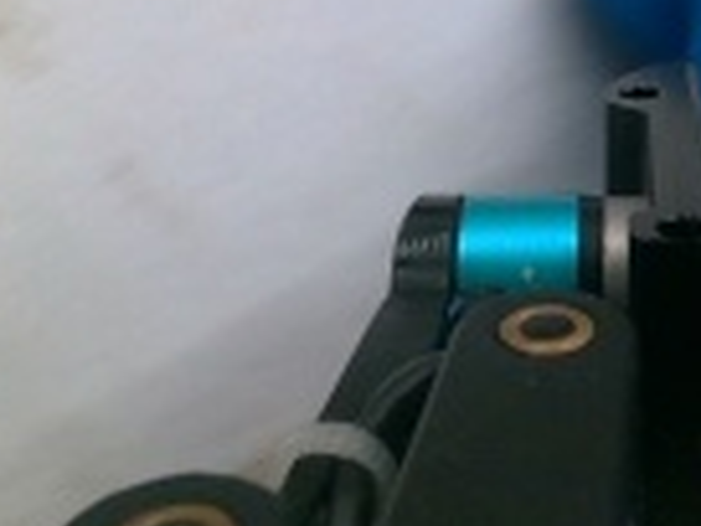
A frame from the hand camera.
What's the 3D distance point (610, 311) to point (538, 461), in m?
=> Roughly 0.015 m.
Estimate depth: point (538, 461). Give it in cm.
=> Approximately 6.3 cm.
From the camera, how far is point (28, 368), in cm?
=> Close to 12.9 cm.
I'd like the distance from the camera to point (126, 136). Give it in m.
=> 0.143 m, roughly.
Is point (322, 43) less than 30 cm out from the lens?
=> Yes.
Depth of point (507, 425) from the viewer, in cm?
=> 6.6 cm, roughly.
